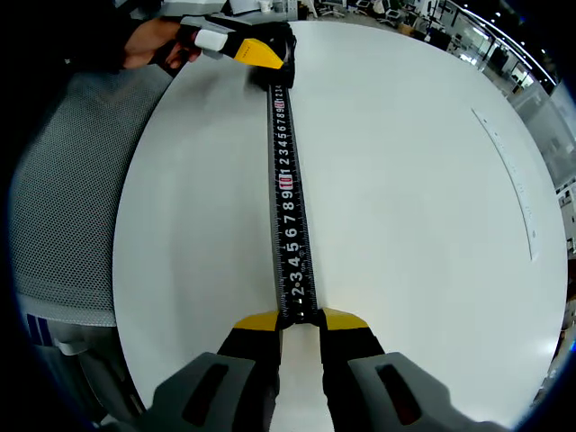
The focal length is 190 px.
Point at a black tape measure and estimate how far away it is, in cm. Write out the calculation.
Position in the image: (292, 256)
Endpoints: (271, 206), (304, 203)
Span in pixels = sqrt((304 - 271)^2 + (206 - 203)^2) = 33 px
True span ≈ 2.3 cm
Depth = focal length * true span / span in pixels = 190 * 2.3 / 33 = 13.2 cm
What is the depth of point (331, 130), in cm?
17.3
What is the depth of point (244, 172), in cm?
16.2
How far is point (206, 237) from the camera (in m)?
0.146
